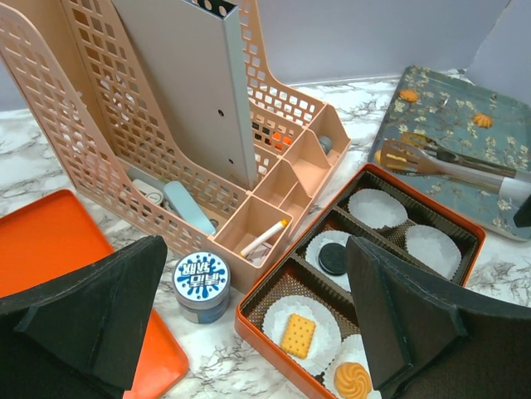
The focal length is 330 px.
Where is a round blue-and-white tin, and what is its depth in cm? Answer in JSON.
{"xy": [202, 274], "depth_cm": 36.2}
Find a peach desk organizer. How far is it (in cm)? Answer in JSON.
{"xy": [70, 60], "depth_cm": 38.6}
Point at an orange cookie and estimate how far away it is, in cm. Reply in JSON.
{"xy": [353, 382], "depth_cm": 35.8}
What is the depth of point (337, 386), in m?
0.358
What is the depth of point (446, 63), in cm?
85.1
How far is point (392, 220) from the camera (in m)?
0.500
